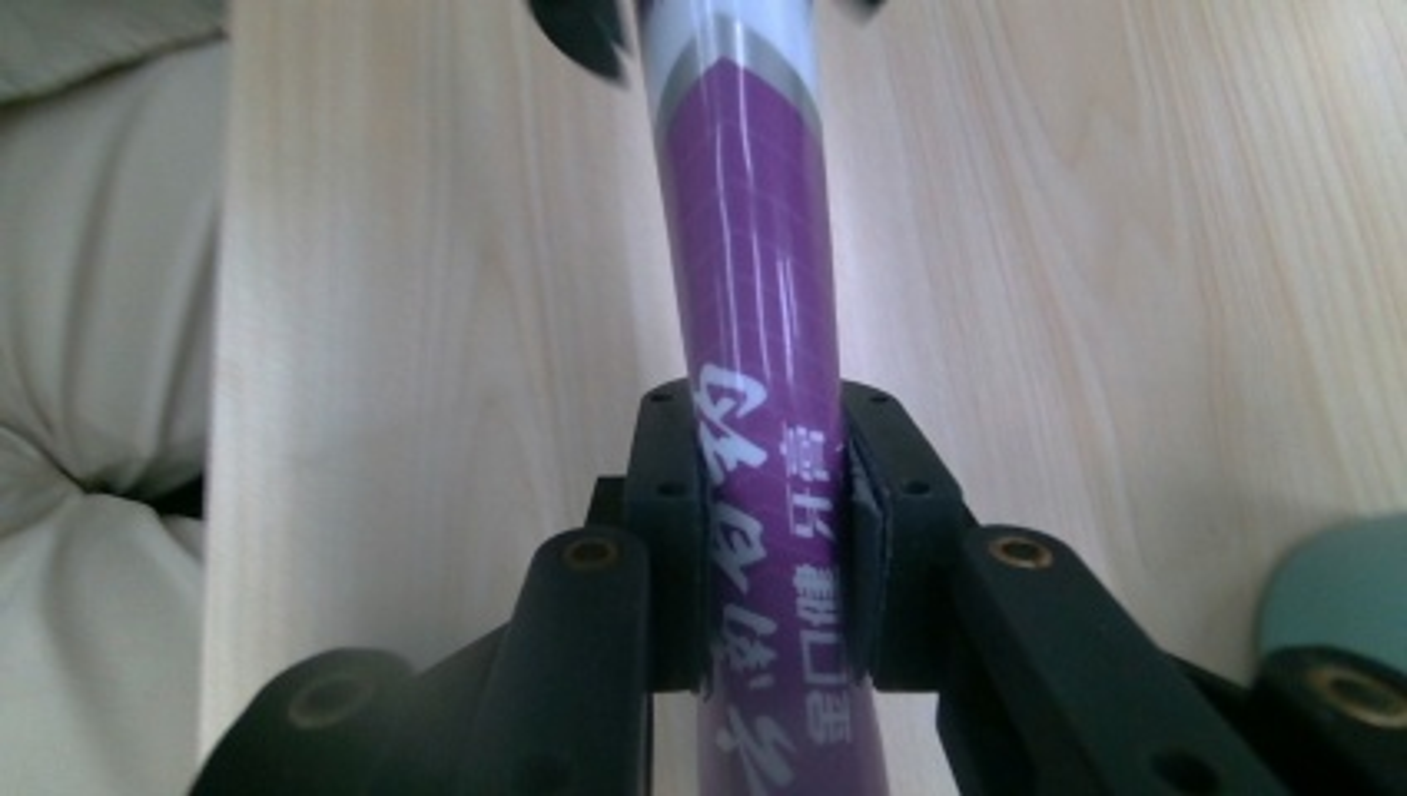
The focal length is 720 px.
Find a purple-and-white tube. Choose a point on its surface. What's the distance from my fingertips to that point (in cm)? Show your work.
Where the fingertips would meet: pixel (759, 439), depth: about 11.2 cm
Purple-and-white tube: pixel (788, 731), depth: about 8.2 cm
Ahead = object depth - fingertip depth = 8.2 - 11.2 = -3.0 cm
Right of the fingertips: about 0.1 cm
Down from the fingertips: about 3.1 cm
Distance = sqrt(ahead^2 + right^2 + down^2) = sqrt((-3.0)^2 + 0.1^2 + 3.1^2) = 4.3 cm
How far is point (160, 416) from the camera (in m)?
0.290
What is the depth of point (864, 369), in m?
0.190
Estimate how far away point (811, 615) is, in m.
0.083
